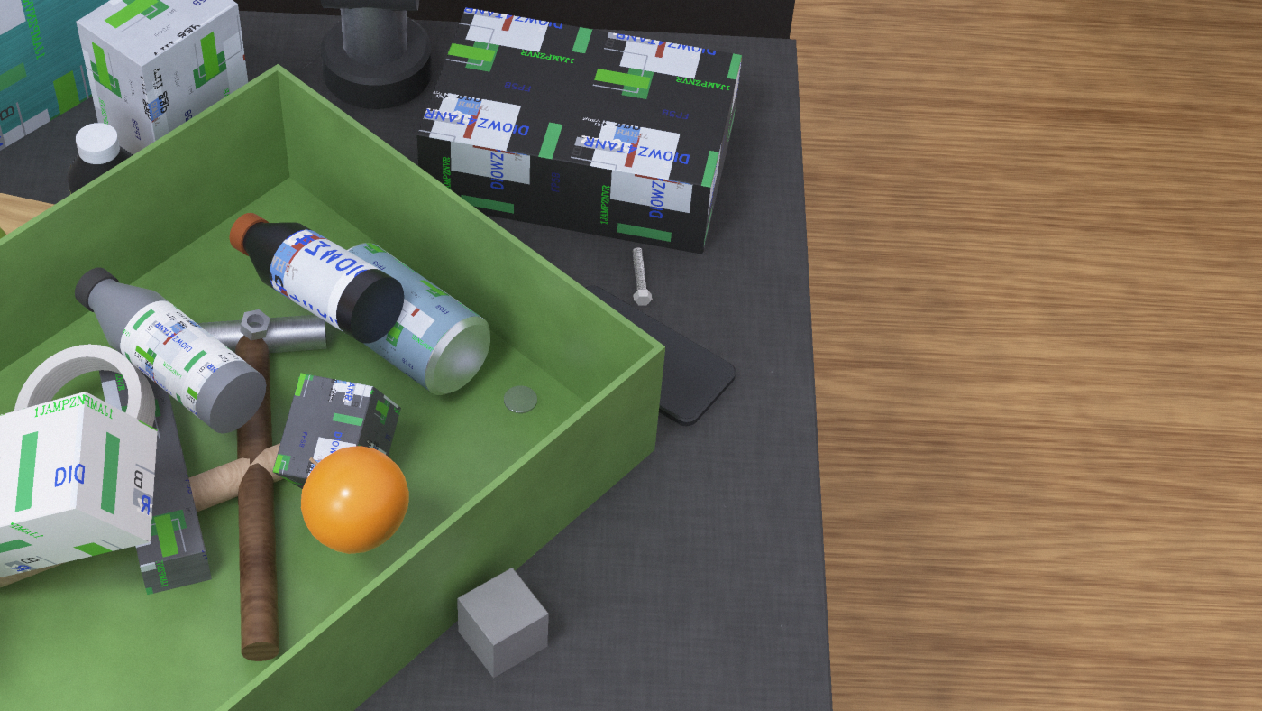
What depth does the camera see the bottle at (174, 351) at? (Unit: m)
Answer: Approximately 1.35 m.
i need the depth for pixel (824, 93)
(Unit: m)
Answer: Maybe 2.59 m.
If I drew a straight line from the bolt at (640, 279) to the bottle at (174, 351), how long would it be? (Unit: m)
Answer: 0.38 m
What's the camera's distance to pixel (180, 440)? (Unit: m)
Answer: The depth is 1.43 m.
